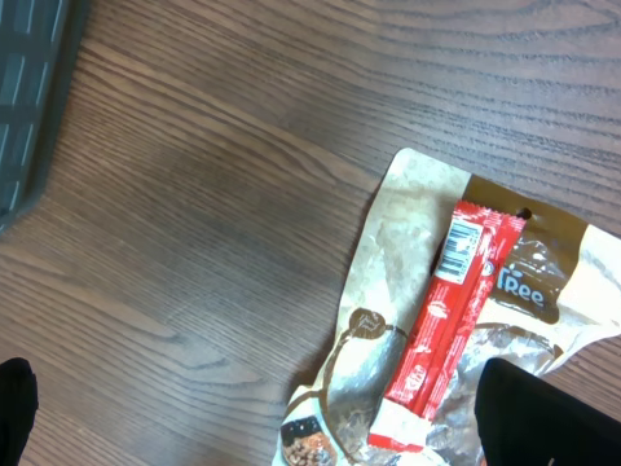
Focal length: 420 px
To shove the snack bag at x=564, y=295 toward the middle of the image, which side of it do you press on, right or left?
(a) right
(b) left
(a) right
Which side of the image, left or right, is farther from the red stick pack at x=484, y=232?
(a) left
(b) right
(a) left
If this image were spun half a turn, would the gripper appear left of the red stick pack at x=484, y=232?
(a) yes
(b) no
(b) no
